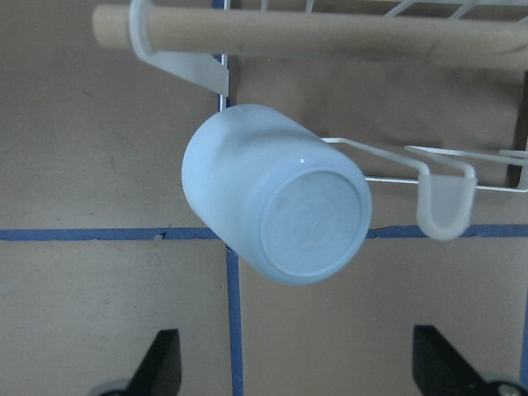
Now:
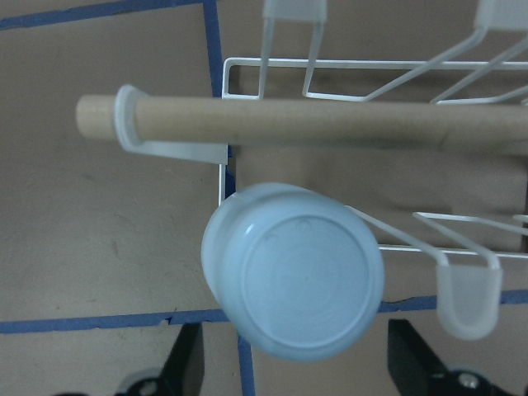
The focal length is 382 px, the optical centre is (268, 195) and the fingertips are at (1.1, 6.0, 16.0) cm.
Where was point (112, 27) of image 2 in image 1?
out of view
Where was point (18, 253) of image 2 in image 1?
[19, 165]
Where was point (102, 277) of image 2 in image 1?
[100, 192]
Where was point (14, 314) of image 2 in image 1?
[16, 223]
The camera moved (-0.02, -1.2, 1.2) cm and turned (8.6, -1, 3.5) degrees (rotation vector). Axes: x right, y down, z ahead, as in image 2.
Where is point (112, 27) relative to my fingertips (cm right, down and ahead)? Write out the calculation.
In image 1: out of view, so can't triangulate
Depth by eye ≈ 28.7 cm
Right of the camera = (x − centre x) × depth / focal length = (112 − 268) × 28.7 / 382 = -11.7 cm
Down from the camera = (y − centre y) × depth / focal length = (27 − 195) × 28.7 / 382 = -12.6 cm
Offset = (right, down, depth) − fingertips = (-11.7, -12.6, 28.7) − (1.1, 6.0, 16.0) = (-12.8, -18.6, 12.7) cm
Between the fingers? no
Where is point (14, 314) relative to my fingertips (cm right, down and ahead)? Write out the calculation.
In image 1: (16, 223)
Lens distortion: small, but there's too little parallax to triangulate reliably
Depth by eye ≈ 30.5 cm
Right of the camera ≈ -20.5 cm
Down from the camera ≈ 9.6 cm
Offset = (right, down, depth) − fingertips = (-20.5, 9.6, 30.5) − (1.1, 6.0, 16.0) = (-21.6, 3.6, 14.5) cm
Between the fingers? no
